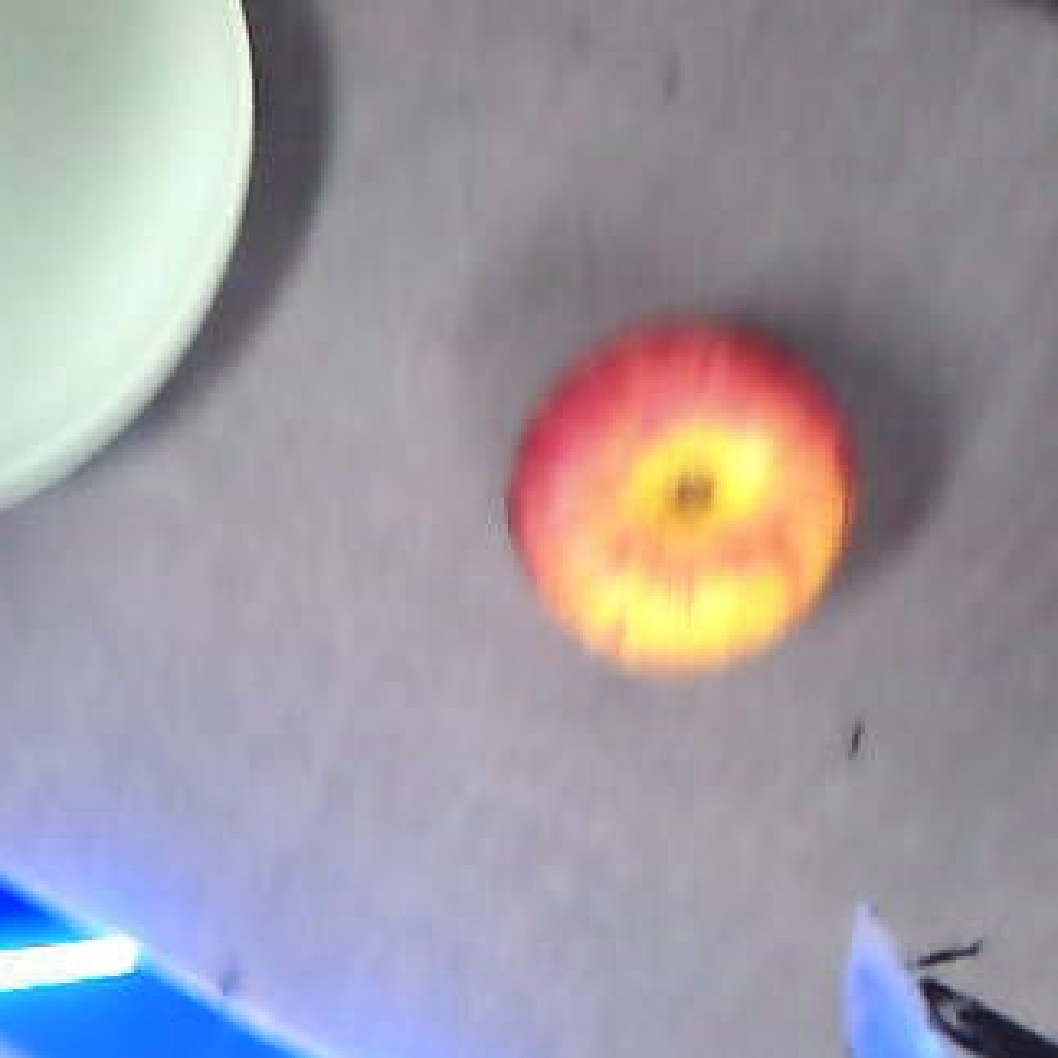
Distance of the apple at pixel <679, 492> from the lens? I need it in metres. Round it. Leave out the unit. 0.29
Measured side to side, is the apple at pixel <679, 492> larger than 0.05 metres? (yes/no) Yes.
